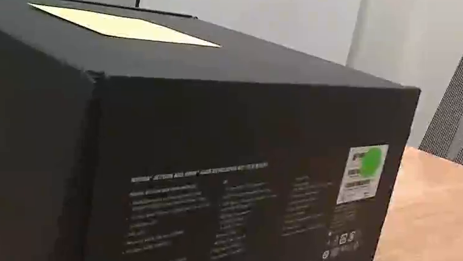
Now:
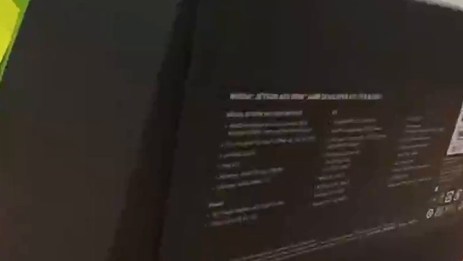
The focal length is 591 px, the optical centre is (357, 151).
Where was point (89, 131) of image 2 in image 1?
[18, 211]
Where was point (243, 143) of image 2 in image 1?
[146, 215]
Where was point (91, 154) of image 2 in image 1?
[20, 230]
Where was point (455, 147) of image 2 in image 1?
[344, 197]
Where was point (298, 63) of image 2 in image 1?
[189, 147]
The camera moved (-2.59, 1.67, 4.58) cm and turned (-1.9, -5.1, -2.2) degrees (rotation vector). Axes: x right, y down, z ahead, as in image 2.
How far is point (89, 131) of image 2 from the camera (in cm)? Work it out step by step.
Match in image 1: (18, 211)
Lens distortion: too large to triangulate
Depth by eye ≈ 17.7 cm
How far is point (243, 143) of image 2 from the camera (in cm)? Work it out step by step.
Match in image 1: (146, 215)
Lens distortion: small
Corrected for the turn = (146, 215) rotated by (1.9, 5.1, 2.2) degrees = (202, 187)
Parallax in y = 187 − 143 = 44 px
Pixels from centre = 187 − 151 = 36 px
Depth = (focal length × move down − pixels from centre × move ahead) ÷ parallax = (591 × 1.67 − 36 × 4.58) ÷ 44 = (986.97 − 164.88) ÷ 44 = 822.09 ÷ 44 = 18.7 cm
